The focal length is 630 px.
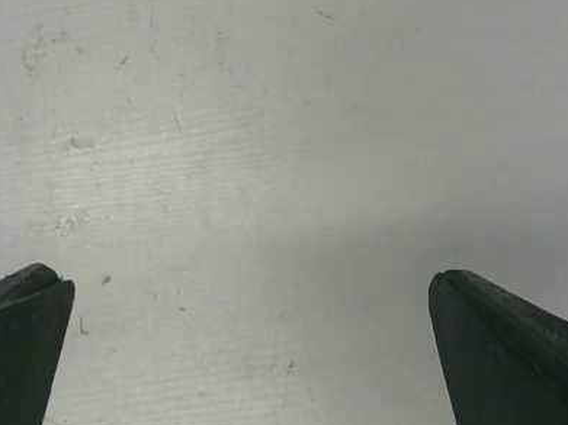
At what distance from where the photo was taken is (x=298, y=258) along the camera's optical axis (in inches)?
12.75

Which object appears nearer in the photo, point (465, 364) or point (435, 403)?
point (465, 364)

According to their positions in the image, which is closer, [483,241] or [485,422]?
[485,422]

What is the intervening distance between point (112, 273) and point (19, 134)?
0.292ft

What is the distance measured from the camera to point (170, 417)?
0.330 metres

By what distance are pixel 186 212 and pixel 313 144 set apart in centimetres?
7.4

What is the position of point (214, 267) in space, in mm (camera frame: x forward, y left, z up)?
(326, 36, -28)

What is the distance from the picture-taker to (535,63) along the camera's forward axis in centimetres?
31.5

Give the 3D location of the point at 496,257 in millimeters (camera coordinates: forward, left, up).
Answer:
(319, -106, -22)

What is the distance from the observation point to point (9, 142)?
32.8cm

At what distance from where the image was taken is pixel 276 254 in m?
0.324

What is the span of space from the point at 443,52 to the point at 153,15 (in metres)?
0.149

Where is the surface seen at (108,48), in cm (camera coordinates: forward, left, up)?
(32.4, 9.2, 8.6)

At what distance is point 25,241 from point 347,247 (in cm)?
17.0

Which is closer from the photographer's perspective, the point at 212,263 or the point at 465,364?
the point at 465,364

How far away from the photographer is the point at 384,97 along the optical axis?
0.319m

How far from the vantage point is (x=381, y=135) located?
0.320 metres

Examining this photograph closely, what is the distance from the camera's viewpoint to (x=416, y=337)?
323mm

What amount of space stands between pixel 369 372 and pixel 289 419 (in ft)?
0.158

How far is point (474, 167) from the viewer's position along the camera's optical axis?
31.8 centimetres
